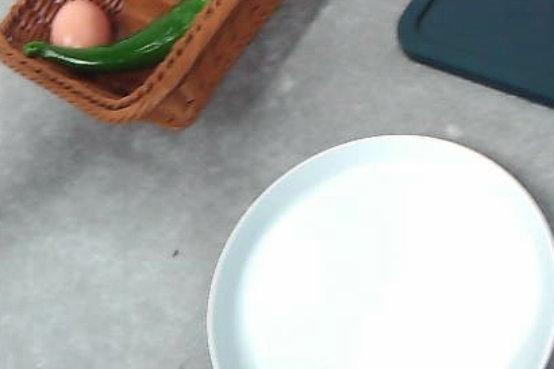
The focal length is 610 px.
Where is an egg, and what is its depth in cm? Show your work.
Pixel: (80, 23)
Opposite edges: (52, 23), (111, 23)
Apparent span = 111 - 52 = 59 px
True span ≈ 4.2 cm
Distance from the camera = focal length * true span / apparent span = 610 * 4.2 / 59 = 43.4 cm
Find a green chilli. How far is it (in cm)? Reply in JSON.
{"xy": [138, 45], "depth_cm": 43.2}
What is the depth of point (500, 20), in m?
0.37
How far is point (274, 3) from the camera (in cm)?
44.0
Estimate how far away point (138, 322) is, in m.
0.38
